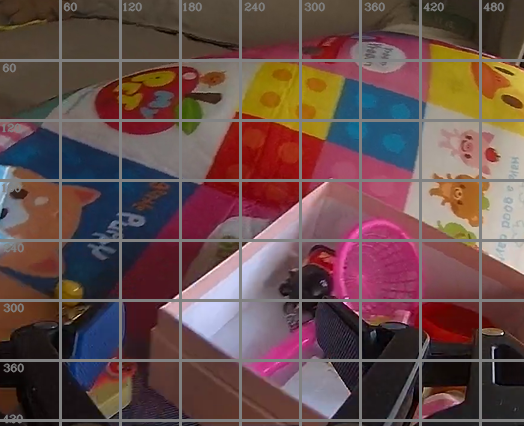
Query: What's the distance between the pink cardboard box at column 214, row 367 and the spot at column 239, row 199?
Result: 249 millimeters
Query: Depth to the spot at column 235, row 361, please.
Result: 190 millimeters
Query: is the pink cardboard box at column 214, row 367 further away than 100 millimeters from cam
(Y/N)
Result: Y
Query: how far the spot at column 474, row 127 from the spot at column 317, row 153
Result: 197 millimeters
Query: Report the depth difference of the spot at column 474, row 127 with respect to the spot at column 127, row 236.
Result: 125 millimeters
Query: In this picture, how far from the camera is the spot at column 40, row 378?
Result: 68 millimeters
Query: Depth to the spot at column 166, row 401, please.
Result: 236 millimeters
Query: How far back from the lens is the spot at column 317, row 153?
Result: 459 millimeters
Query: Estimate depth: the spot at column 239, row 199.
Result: 432 millimeters
